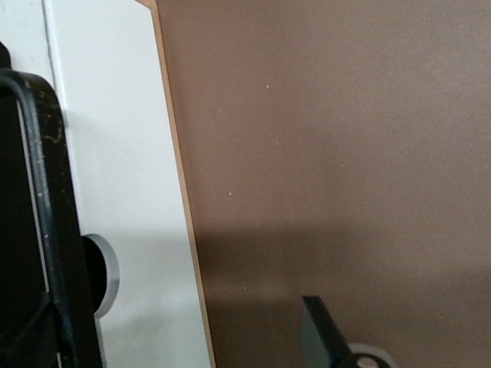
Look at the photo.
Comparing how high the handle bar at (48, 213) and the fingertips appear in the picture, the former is higher.
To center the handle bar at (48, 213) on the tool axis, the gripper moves 4.1 cm left and 5.0 cm up.
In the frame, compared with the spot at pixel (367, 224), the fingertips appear lower.
